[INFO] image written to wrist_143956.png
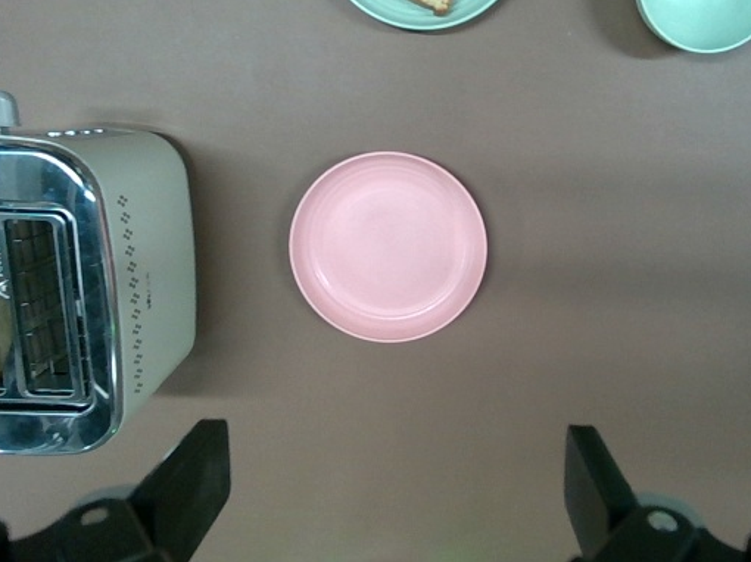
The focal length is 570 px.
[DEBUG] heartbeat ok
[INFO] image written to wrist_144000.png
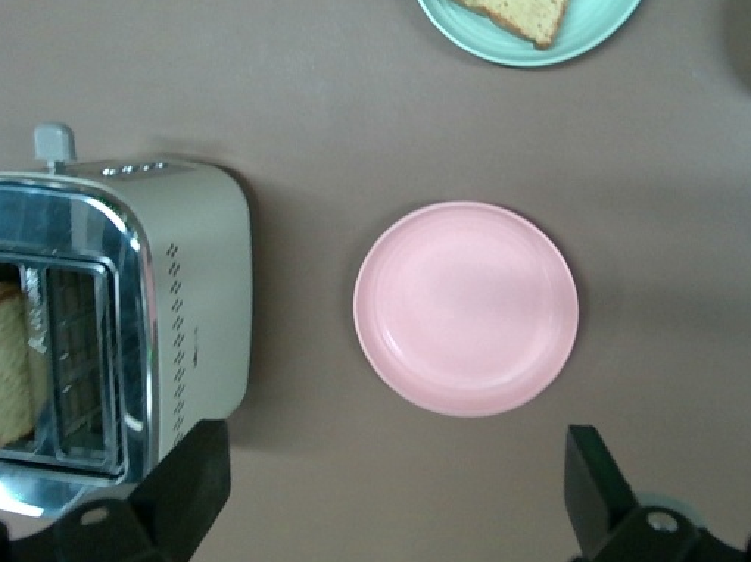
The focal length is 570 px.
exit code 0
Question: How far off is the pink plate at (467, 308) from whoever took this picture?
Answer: 20.6in

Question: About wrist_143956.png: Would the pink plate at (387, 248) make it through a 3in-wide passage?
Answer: Nope

